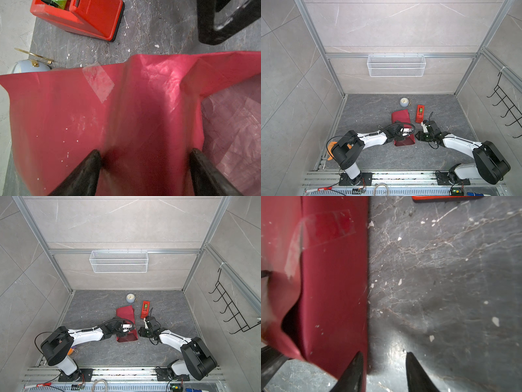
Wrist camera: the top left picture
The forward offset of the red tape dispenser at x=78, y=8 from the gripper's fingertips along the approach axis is 11.5 cm.
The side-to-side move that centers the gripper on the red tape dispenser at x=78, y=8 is 7.9 cm left.
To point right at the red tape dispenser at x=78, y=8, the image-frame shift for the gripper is up.
